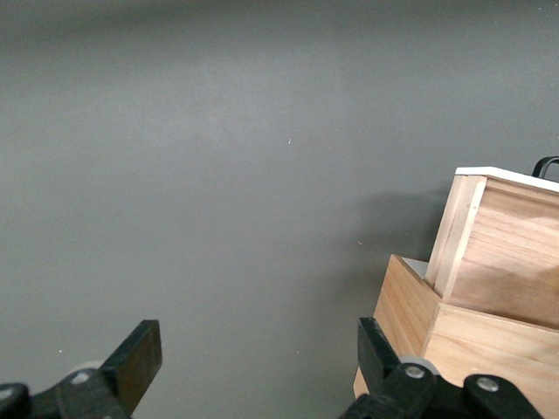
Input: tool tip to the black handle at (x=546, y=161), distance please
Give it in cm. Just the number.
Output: 40.8
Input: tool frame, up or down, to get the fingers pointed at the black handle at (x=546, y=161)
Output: up
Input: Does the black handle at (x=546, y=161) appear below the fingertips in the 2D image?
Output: no
